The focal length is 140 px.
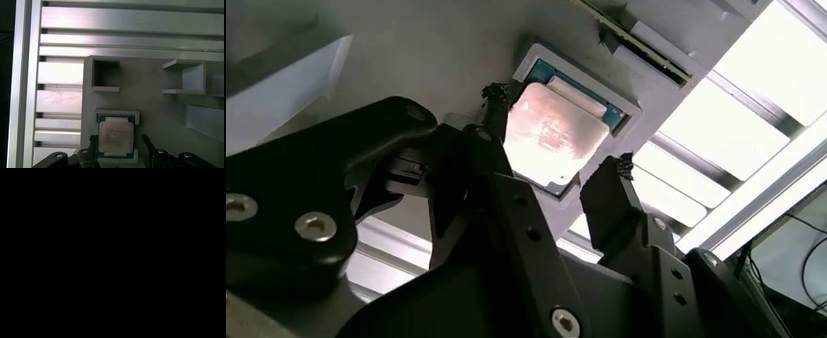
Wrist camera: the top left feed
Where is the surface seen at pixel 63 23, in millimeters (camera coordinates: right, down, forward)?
(-68, -88, 197)

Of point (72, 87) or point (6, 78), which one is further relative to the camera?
point (6, 78)

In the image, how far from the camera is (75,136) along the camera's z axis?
19.3cm

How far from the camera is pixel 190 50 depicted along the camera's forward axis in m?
0.198

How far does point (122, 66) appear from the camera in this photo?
0.189m

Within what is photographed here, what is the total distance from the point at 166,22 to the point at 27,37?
201mm

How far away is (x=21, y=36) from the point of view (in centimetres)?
19.6

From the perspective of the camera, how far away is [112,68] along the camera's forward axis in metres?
0.188

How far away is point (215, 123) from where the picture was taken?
0.138 m

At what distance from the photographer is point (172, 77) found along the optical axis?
0.189 metres

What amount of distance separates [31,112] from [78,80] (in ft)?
0.263

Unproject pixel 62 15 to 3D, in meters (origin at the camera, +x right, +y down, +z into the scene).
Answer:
(-0.070, -0.101, 0.198)

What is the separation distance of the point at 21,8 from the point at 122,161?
25.2 centimetres

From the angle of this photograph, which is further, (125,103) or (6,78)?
(6,78)

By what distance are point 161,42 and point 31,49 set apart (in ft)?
0.606

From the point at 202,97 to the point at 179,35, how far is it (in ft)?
0.306

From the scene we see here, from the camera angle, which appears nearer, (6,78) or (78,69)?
(78,69)

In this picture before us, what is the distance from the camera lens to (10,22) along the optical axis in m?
1.057

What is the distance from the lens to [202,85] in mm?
149

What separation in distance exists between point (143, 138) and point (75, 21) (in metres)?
0.176

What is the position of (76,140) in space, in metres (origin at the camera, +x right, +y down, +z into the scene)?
(-0.048, 0.077, 0.193)
